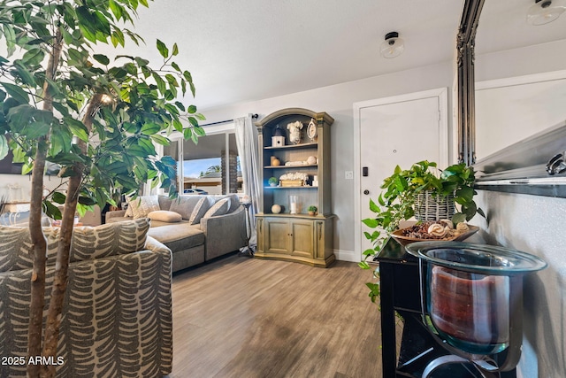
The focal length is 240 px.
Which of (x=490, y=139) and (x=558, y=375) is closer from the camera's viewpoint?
(x=558, y=375)

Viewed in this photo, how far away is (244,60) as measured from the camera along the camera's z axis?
109 inches

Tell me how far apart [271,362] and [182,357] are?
548 mm

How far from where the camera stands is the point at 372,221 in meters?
1.10

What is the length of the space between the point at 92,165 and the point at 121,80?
10.1 inches

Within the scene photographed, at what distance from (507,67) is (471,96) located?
0.50 metres

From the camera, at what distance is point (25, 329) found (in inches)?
36.1

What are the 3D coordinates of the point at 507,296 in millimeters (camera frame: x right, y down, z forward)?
(448, 214, 476)

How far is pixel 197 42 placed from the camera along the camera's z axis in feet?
7.84

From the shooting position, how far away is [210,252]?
3254 millimetres

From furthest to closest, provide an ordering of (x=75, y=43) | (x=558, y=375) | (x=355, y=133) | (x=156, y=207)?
(x=156, y=207)
(x=355, y=133)
(x=75, y=43)
(x=558, y=375)

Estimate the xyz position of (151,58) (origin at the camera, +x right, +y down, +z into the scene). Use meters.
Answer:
(-1.50, -1.49, 2.73)

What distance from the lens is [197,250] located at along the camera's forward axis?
3.08 m

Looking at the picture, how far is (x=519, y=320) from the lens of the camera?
18.6 inches

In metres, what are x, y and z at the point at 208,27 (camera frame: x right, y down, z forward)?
(-0.68, -1.47, 2.18)

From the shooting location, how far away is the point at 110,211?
15.2 ft

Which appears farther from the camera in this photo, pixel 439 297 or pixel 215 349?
pixel 215 349

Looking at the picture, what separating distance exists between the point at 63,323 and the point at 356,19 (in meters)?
2.79

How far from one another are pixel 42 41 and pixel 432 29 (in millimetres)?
2831

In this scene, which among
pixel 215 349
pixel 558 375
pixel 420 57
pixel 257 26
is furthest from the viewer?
pixel 420 57

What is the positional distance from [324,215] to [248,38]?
2.20 metres

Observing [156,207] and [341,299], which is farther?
[156,207]

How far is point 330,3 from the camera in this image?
191cm
